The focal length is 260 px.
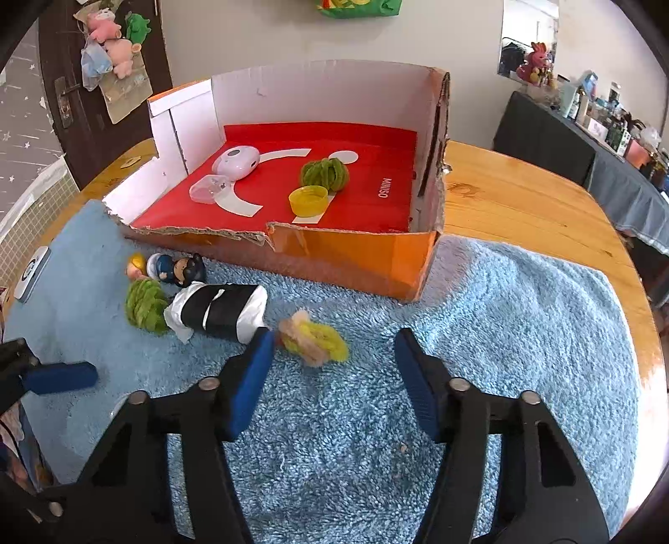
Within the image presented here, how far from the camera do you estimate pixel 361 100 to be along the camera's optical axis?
0.239 m

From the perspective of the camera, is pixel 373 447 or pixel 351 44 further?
pixel 351 44

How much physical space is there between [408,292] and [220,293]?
10.4 cm

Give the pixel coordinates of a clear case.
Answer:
(207, 189)

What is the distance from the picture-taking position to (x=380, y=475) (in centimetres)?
8.6

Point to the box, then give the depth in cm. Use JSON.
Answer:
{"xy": [356, 255], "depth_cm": 11.6}

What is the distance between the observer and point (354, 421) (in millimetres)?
105

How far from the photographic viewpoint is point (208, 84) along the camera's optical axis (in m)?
0.246

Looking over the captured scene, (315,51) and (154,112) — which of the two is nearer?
(154,112)

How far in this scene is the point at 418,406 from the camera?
0.261 ft

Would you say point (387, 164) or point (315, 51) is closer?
point (387, 164)

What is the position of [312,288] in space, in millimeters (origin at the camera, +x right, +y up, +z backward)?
(-12, -12, -155)

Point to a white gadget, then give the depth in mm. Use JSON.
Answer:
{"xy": [234, 161], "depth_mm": 229}

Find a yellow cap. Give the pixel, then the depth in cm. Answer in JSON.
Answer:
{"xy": [308, 201], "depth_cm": 19.1}

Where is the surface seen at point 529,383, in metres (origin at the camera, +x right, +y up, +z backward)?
(0.111, -0.065, -0.103)

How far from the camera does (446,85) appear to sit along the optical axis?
10.9 centimetres

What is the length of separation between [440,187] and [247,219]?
14.3 centimetres

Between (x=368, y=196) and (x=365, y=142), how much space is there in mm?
107

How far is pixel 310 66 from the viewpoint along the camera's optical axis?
225mm

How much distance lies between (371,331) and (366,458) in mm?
66

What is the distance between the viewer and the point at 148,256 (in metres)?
0.179
